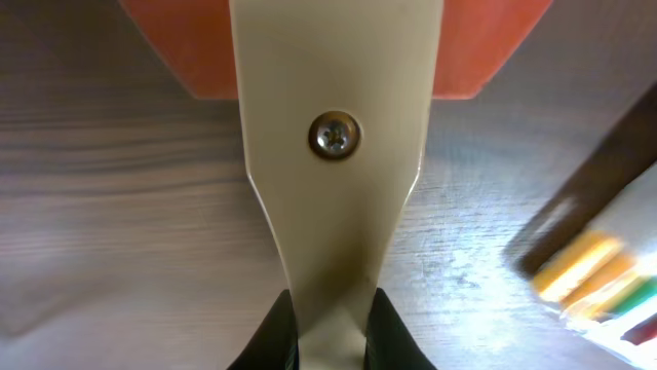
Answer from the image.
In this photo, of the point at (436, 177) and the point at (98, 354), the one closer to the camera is the point at (436, 177).
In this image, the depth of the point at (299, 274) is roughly 7.4 centimetres.
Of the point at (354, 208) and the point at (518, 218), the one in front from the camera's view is the point at (354, 208).
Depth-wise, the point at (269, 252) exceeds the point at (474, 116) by 2.5 centimetres.
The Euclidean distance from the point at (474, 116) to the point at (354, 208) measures 8.2 centimetres.
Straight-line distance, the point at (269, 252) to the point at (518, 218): 10.7 centimetres.
